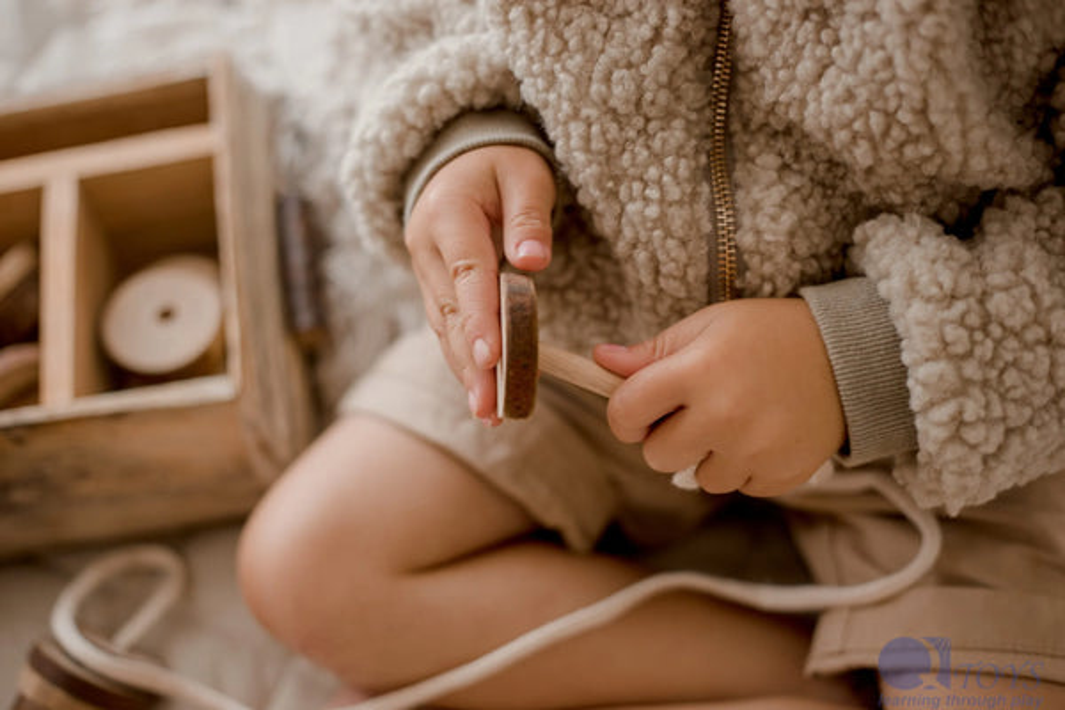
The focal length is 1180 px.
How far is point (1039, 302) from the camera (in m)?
0.400
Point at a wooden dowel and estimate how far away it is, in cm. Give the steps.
Location: (577, 370)
Opposite edges: (540, 354), (616, 387)
Apparent span = √((616 - 540)² + (387 - 354)²) = 83 px
Physical span ≈ 2.8 cm
Distance from the camera = focal length × physical span / apparent span = 1180 × 2.8 / 83 = 39.8 cm
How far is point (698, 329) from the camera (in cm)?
41.0
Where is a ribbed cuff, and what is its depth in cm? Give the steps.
Location: (865, 368)
Opposite edges: (842, 281), (888, 455)
Apparent span = √((888 - 842)² + (455 - 281)²) = 180 px
Physical span ≈ 6.2 cm
Distance from the camera = focal length × physical span / apparent span = 1180 × 6.2 / 180 = 40.6 cm
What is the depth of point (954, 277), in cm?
39.9
